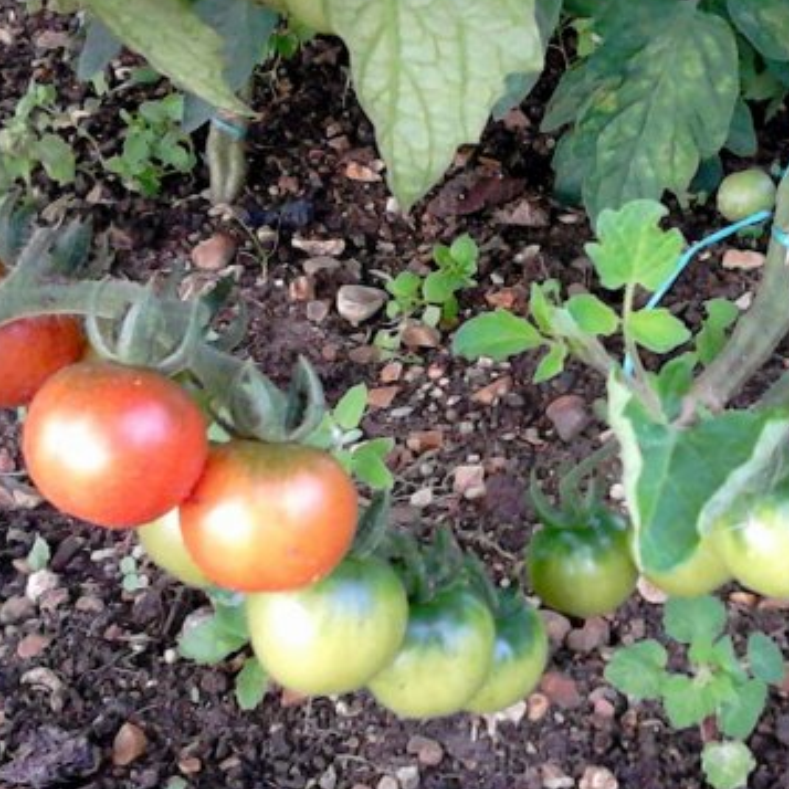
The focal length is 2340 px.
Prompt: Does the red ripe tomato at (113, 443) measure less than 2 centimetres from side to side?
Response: no

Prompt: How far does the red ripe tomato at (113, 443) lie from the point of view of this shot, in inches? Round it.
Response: 16 inches

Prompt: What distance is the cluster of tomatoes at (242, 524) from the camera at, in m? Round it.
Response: 0.42 metres

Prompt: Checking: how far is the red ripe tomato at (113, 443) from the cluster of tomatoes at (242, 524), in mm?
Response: 30 millimetres

